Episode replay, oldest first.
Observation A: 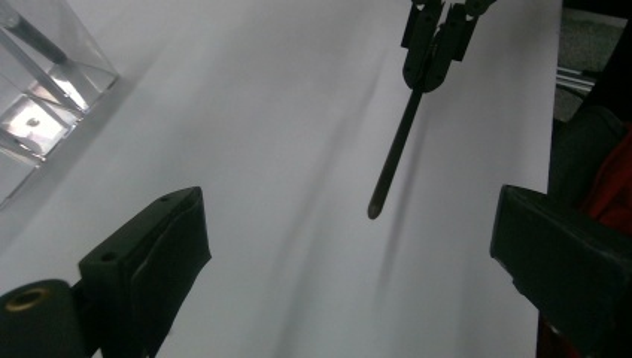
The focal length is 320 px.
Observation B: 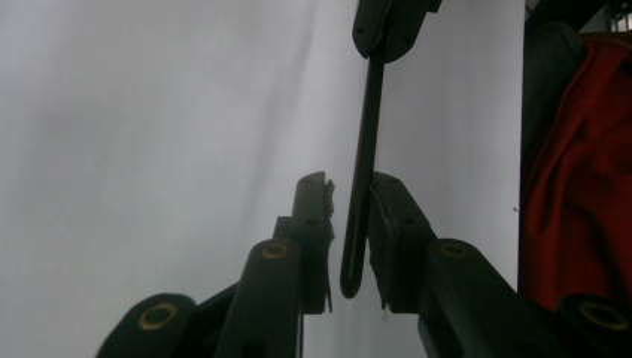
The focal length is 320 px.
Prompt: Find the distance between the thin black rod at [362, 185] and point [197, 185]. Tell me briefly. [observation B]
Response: Somewhere around 9.1 centimetres.

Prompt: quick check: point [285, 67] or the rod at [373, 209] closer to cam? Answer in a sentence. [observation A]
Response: It's the rod at [373, 209].

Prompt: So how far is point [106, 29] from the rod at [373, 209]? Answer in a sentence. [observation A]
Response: They're about 28.7 centimetres apart.

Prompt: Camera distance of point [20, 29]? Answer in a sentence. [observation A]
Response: Its depth is about 17.7 centimetres.

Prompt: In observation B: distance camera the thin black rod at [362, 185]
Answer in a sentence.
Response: It's 9.8 centimetres away.

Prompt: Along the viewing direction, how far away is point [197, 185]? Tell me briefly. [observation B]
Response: Roughly 15.5 centimetres.

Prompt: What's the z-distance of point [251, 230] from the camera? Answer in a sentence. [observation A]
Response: It's about 19.5 centimetres away.

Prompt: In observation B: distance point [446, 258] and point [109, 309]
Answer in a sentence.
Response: The distance is about 14.1 centimetres.

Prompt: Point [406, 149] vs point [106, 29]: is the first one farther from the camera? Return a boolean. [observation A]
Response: False

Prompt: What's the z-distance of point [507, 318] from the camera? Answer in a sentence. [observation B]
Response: The camera is 5.3 centimetres from point [507, 318].

